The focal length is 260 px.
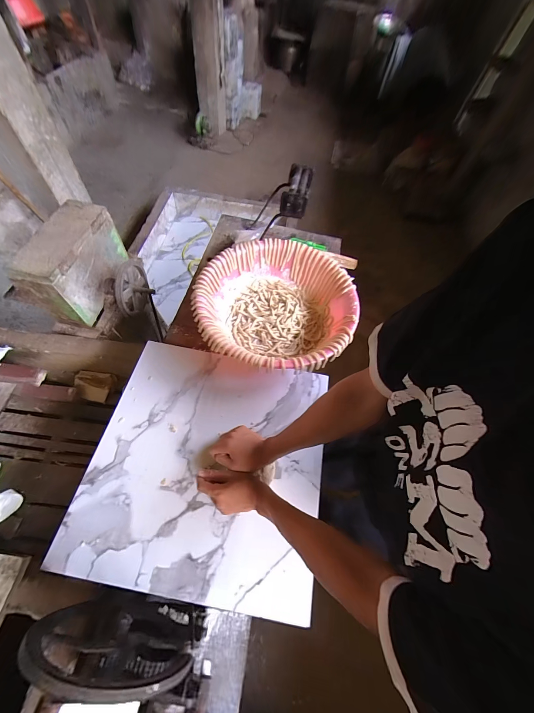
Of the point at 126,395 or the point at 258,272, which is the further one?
the point at 258,272

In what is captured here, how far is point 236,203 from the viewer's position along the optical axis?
2.14 m

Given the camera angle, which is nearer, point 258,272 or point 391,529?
point 391,529

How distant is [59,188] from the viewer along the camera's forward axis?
1393 mm

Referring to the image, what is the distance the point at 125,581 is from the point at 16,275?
80.1 centimetres

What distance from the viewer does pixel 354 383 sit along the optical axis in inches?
15.01

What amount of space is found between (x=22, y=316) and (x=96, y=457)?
1318mm

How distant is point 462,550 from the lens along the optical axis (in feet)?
0.74

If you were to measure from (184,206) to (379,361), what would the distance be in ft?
7.94

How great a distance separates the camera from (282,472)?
56.8cm

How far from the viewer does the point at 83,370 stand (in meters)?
1.01

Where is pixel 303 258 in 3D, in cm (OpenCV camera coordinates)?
(11.1, -30.0, 78.6)

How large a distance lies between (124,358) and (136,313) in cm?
18.8

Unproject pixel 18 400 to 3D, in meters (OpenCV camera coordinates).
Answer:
(-0.901, 0.160, 0.930)

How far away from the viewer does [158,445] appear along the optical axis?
0.57m

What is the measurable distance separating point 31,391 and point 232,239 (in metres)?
0.90

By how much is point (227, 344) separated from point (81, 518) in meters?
0.45

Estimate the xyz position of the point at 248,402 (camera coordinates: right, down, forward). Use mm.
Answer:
(-45, 115, 641)

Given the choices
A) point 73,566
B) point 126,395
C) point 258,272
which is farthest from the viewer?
point 258,272

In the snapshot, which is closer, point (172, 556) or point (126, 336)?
point (172, 556)

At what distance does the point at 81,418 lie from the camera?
96.4 cm

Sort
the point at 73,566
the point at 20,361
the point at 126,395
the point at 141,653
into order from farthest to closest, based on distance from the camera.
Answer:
the point at 20,361 → the point at 126,395 → the point at 73,566 → the point at 141,653

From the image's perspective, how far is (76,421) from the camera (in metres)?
0.96
